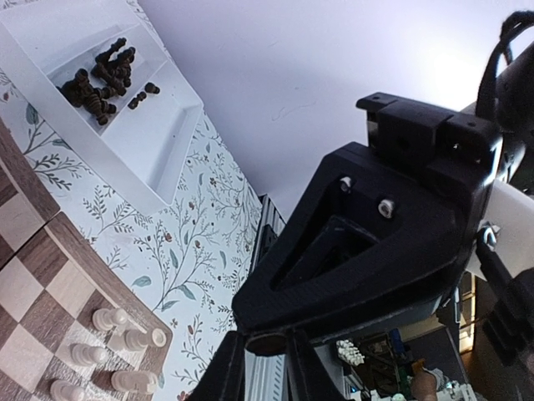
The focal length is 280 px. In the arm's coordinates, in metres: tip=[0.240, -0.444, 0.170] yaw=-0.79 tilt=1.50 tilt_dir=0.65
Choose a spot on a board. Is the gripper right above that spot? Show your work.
Board: pixel (56, 281)
Spot straight below the gripper: (265, 340)
Error right in the picture ≈ -0.040 m
Error up in the picture ≈ 0.042 m
Picture right, in the arm's axes = (cos(yaw), sin(yaw)) = (cos(-0.79), sin(-0.79)) = (0.704, -0.710)
Picture up, in the arm's axes = (-sin(yaw), cos(yaw)) = (0.710, 0.704)
Move = error right · picture right + error up · picture up = -0.040 · (0.704, -0.710) + 0.042 · (0.710, 0.704) = (0.002, 0.058) m
Target = tip + move = (0.240, -0.444) + (0.002, 0.058) = (0.242, -0.386) m
Length of the move = √(0.002² + 0.058²) = 0.058 m
Lined up (within 0.02 m)? 0.058 ≥ 0.02, so no
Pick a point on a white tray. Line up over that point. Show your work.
White tray: pixel (51, 38)
Spot straight below the gripper: (265, 340)
Error right in the picture ≈ -0.222 m
Error up in the picture ≈ 0.239 m
Picture right, in the arm's axes = (cos(yaw), sin(yaw)) = (cos(-0.79), sin(-0.79)) = (0.704, -0.710)
Picture up, in the arm's axes = (-sin(yaw), cos(yaw)) = (0.710, 0.704)
Move = error right · picture right + error up · picture up = -0.222 · (0.704, -0.710) + 0.239 · (0.710, 0.704) = (0.013, 0.326) m
Target = tip + move = (0.240, -0.444) + (0.013, 0.326) = (0.253, -0.118) m
Length of the move = √(0.013² + 0.326²) = 0.326 m
Lined up before moving (within 0.02 m)? 0.326 ≥ 0.02, so no
